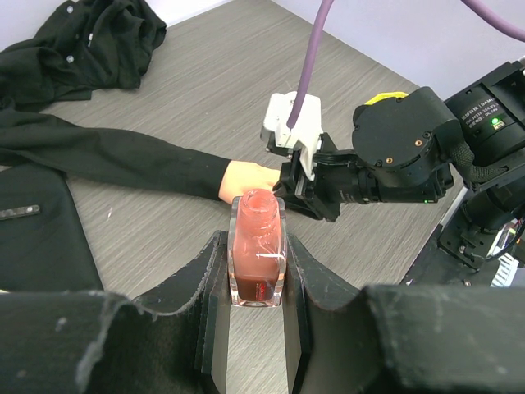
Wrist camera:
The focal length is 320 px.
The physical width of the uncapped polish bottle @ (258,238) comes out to two centimetres.
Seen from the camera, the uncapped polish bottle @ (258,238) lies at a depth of eleven centimetres.
